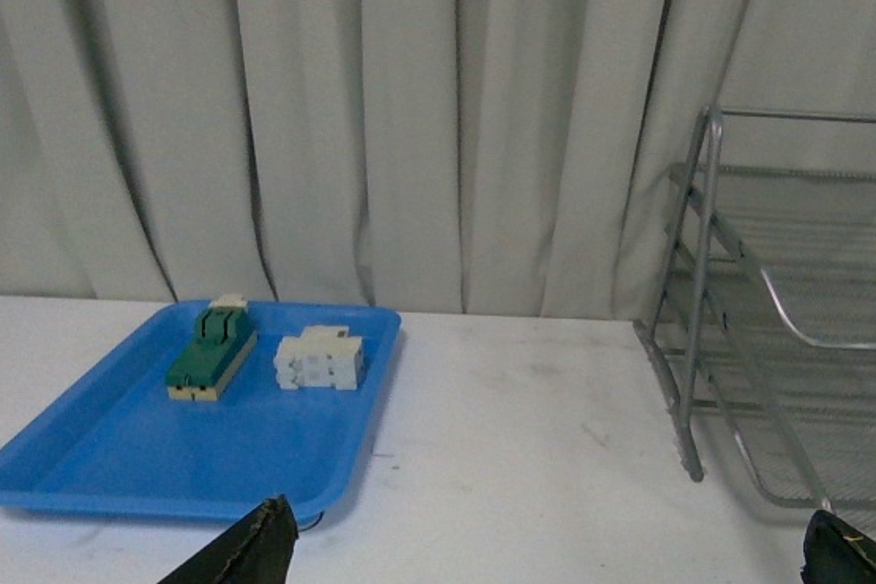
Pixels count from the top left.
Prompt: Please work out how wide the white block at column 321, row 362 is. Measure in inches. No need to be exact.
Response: 3 inches

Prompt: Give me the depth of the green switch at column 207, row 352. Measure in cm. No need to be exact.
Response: 60 centimetres

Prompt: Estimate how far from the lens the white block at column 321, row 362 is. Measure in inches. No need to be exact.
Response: 23 inches

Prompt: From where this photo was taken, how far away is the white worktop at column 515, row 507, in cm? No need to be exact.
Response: 48 centimetres

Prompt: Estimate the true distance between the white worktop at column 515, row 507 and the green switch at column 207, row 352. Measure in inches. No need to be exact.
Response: 13 inches

